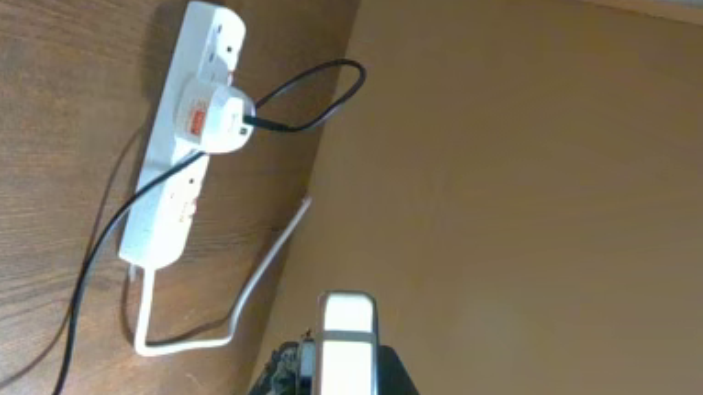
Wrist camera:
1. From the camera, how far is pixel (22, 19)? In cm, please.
30.1
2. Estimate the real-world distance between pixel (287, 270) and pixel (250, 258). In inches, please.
5.4
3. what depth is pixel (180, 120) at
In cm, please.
41.9
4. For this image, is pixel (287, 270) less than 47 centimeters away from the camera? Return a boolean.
false
